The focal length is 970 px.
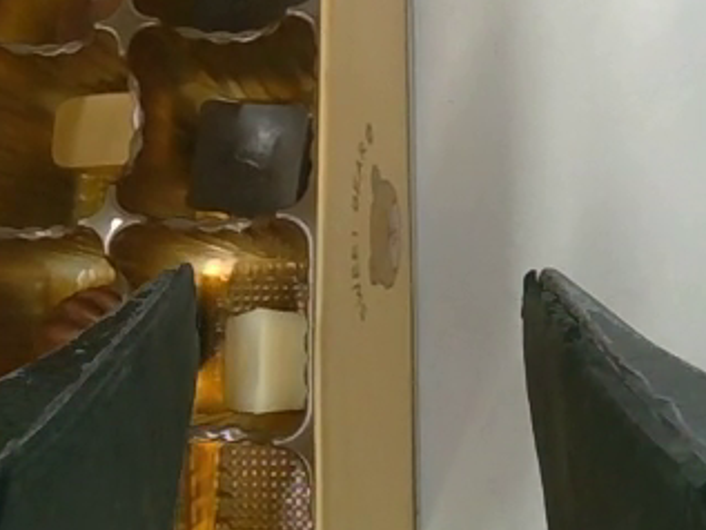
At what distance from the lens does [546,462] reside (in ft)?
0.433

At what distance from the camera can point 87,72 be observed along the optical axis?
224mm

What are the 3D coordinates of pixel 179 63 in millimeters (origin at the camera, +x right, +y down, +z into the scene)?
(-38, -45, 212)

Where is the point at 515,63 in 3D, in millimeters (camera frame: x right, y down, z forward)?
(40, -49, 232)

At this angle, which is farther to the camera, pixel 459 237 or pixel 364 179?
pixel 459 237

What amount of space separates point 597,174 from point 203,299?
3.73 inches

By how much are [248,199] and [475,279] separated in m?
0.057

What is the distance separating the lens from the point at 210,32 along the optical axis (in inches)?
8.62

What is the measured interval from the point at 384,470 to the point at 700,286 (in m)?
0.080

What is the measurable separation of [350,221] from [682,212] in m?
0.079

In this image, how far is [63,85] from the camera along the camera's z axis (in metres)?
0.228

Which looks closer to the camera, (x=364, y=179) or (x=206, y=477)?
(x=364, y=179)

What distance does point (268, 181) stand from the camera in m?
0.216

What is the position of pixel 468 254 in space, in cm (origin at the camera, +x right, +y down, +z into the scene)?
(2.8, -0.3, 23.0)

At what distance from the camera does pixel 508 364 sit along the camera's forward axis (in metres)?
0.225

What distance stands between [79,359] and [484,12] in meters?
0.161

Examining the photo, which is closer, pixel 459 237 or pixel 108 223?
pixel 108 223

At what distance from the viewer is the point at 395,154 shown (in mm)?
222

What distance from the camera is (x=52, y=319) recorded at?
0.742 ft

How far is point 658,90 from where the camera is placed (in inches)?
8.66
